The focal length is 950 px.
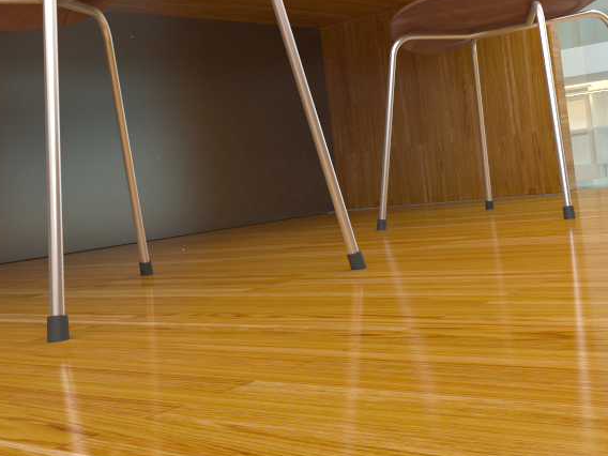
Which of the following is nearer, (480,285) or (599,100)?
(480,285)

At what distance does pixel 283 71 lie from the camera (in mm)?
2710

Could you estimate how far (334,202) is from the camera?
1.07 meters

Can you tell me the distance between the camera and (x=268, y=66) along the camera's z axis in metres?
2.66

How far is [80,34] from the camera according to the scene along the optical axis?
2.16 m

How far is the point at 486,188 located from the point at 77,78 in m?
0.95

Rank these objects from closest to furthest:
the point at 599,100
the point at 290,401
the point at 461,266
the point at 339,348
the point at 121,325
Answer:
1. the point at 290,401
2. the point at 339,348
3. the point at 121,325
4. the point at 461,266
5. the point at 599,100

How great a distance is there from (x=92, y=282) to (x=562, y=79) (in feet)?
5.10

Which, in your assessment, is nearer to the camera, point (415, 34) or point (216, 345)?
point (216, 345)

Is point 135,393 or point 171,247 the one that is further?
point 171,247

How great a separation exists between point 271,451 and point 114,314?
1.76 ft

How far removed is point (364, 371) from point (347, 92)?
2348 mm

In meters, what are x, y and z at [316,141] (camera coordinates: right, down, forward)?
(0.01, -0.10, 1.06)

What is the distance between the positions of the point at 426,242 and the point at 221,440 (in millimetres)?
961

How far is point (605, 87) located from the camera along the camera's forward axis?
2.45 m

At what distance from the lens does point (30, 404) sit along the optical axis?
53 cm

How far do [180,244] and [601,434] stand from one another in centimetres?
166

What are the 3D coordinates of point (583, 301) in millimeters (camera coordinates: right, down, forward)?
(196, 51, 680)

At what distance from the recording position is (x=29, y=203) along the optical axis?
2.04m

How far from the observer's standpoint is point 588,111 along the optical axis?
2.49 m

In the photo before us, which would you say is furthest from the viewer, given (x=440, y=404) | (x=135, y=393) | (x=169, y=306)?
(x=169, y=306)

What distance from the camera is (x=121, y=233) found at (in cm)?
223

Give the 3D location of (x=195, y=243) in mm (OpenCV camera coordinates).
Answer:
(-225, 32, 1965)
